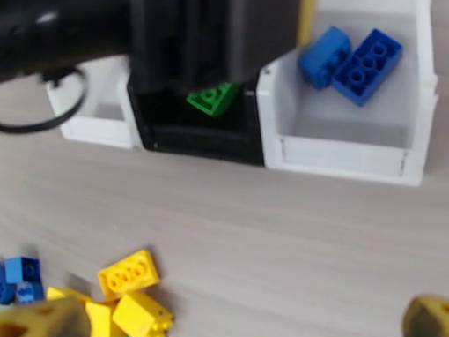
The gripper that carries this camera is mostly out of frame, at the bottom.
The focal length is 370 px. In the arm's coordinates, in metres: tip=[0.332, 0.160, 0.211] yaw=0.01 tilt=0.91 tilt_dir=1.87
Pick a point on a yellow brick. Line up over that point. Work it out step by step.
Yellow brick: pixel (142, 318)
Going straight down, the gripper lands at: (344, 292)
Offset right in the picture ~ -0.164 m
Offset up in the picture ~ -0.023 m
Picture right, in the arm's axes = (cos(yaw), sin(yaw)) = (cos(0.01), sin(0.01)) = (1.000, 0.010)
Picture up, in the arm's axes = (-sin(yaw), cos(yaw)) = (-0.010, 1.000)
Move = offset right * picture right + offset up * picture up = -0.164 * (1.000, 0.010) + (-0.023) * (-0.010, 1.000) = (-0.164, -0.025) m
Goal = tip + move = (0.332, 0.160) + (-0.164, -0.025) = (0.168, 0.135) m
Distance to move = sqrt((-0.164)**2 + (-0.025)**2) = 0.166 m
Lined up before moving (within 0.02 m)? 0.166 >= 0.02, so no
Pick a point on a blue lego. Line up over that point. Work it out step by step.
Blue lego: pixel (371, 63)
Going straight down, the gripper lands at: (344, 292)
Offset right in the picture ~ 0.042 m
Offset up in the picture ~ 0.180 m
Picture right, in the arm's axes = (cos(yaw), sin(yaw)) = (cos(0.01), sin(0.01)) = (1.000, 0.010)
Picture up, in the arm's axes = (-sin(yaw), cos(yaw)) = (-0.010, 1.000)
Move = offset right * picture right + offset up * picture up = 0.042 * (1.000, 0.010) + 0.180 * (-0.010, 1.000) = (0.040, 0.180) m
Goal = tip + move = (0.332, 0.160) + (0.040, 0.180) = (0.372, 0.340) m
Distance to move = sqrt(0.040**2 + 0.180**2) = 0.184 m
Lined up before moving (within 0.02 m)? 0.184 >= 0.02, so no
